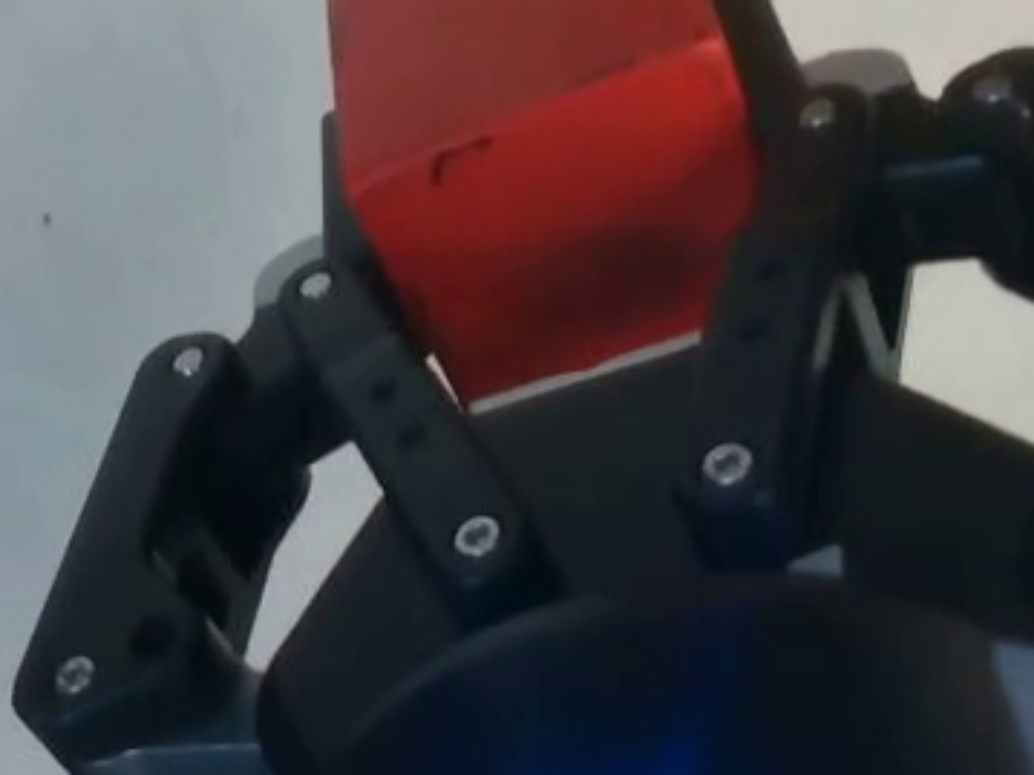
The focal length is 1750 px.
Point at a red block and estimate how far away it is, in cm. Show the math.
Position in the image: (545, 151)
Edge pixels: (356, 204), (728, 66)
Span in pixels = √((728 − 356)² + (204 − 66)²) = 397 px
Physical span ≈ 4.0 cm
Depth = focal length × physical span / span in pixels = 1750 × 4.0 / 397 = 17.6 cm
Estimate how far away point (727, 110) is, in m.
0.175
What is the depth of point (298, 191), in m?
0.448
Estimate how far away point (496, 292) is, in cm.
19.2
